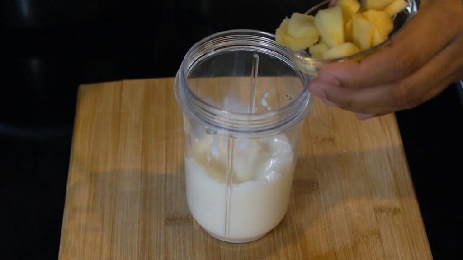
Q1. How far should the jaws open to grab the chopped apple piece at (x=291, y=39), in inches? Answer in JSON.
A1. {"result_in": 1.0}

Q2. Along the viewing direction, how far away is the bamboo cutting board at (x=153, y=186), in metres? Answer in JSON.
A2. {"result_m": 0.629}

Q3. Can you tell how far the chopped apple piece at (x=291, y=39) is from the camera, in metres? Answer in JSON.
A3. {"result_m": 0.484}

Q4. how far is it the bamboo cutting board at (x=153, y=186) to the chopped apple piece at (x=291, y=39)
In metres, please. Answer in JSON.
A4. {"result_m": 0.207}

